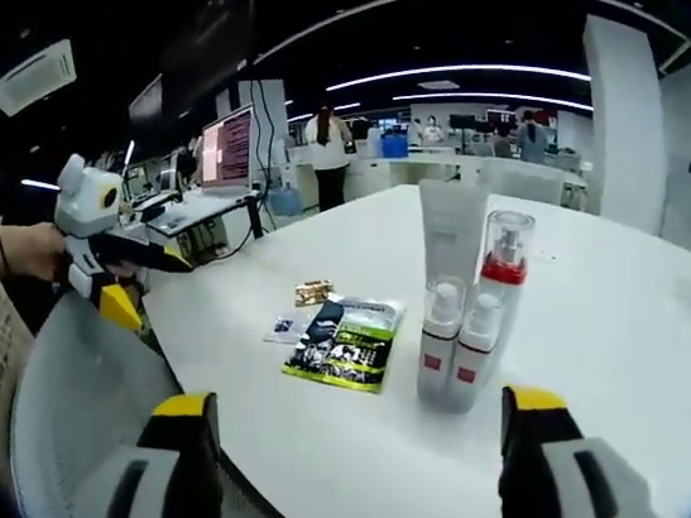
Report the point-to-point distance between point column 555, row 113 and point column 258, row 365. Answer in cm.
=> About 602.5cm
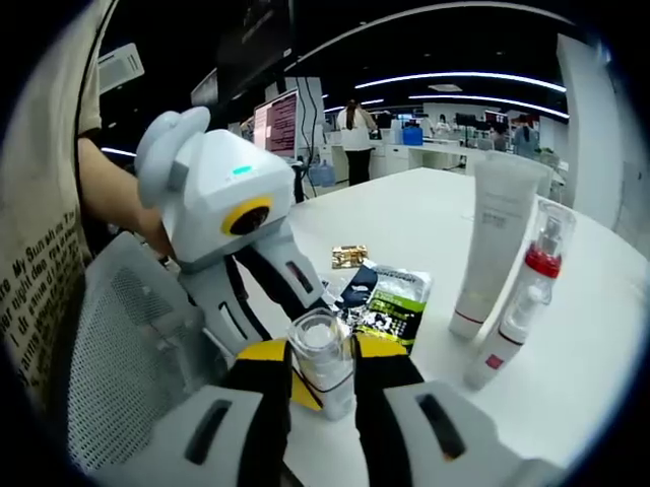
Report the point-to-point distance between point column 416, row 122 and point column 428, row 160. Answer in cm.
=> About 261.7cm
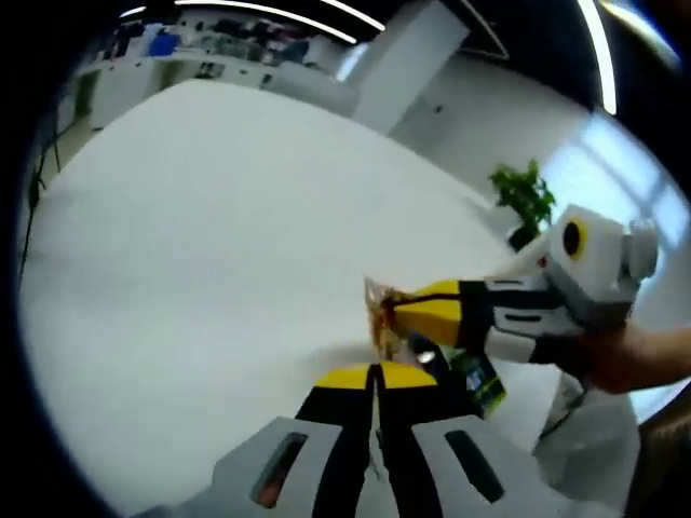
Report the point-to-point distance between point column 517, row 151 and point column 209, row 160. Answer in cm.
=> About 263.3cm
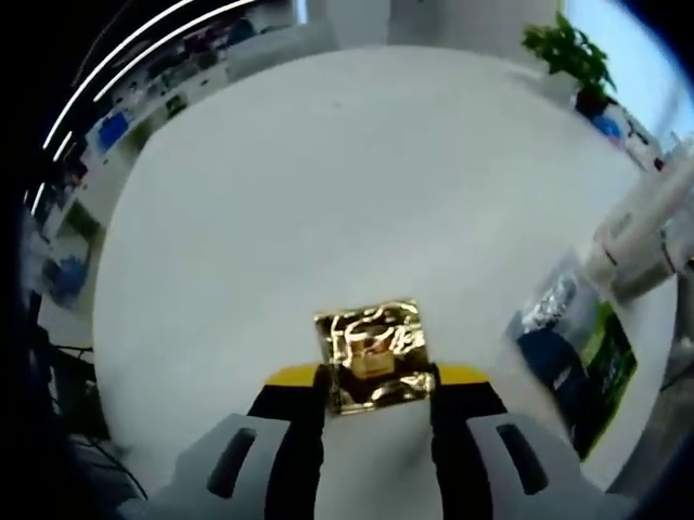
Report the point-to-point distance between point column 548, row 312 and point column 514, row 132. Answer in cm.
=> About 27.2cm
